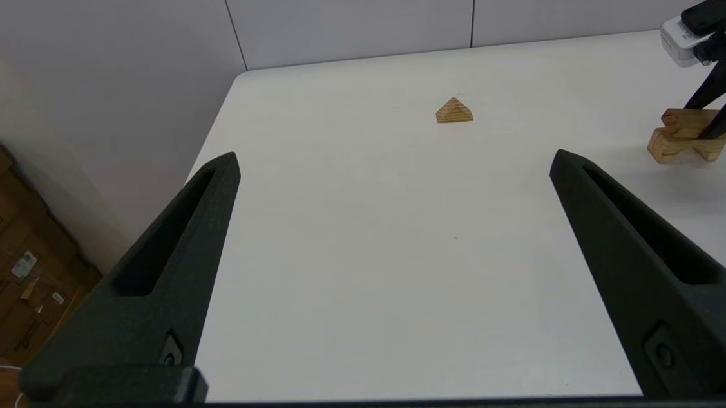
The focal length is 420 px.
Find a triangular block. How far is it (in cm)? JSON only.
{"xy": [454, 111], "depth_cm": 55.4}
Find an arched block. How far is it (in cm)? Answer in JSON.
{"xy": [677, 147], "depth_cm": 43.8}
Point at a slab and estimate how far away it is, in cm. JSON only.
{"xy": [693, 120], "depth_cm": 42.4}
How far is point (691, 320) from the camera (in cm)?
6.9
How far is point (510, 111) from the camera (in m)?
0.56
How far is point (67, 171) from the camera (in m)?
0.93
